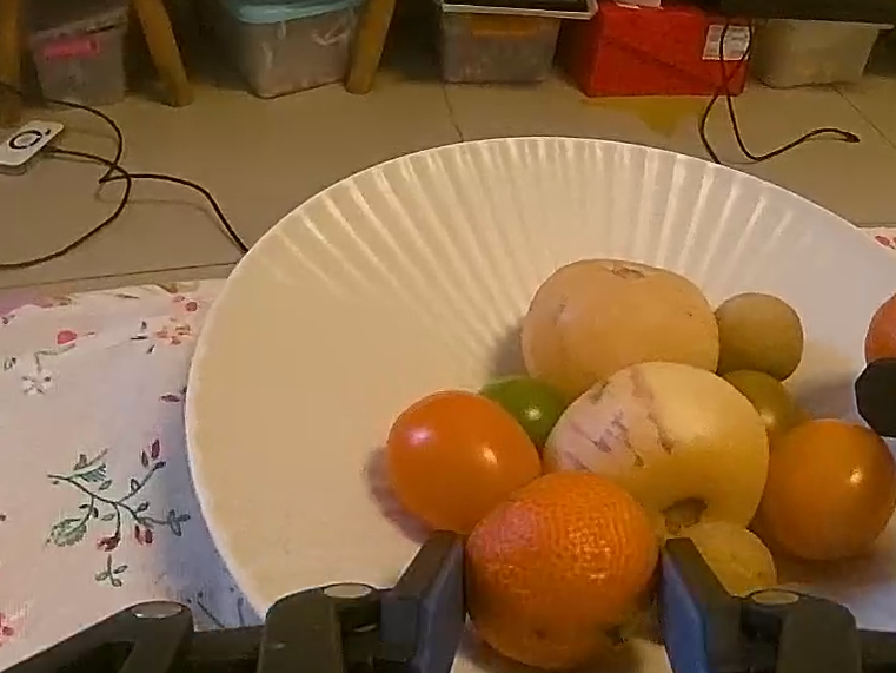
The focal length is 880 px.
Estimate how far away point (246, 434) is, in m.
0.181
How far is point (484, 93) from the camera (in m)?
1.061
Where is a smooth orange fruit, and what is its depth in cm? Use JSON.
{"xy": [563, 560], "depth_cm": 14.6}
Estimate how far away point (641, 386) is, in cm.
18.5
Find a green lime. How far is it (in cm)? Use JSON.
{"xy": [537, 406], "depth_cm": 20.6}
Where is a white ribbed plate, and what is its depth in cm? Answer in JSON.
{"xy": [393, 289], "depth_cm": 23.8}
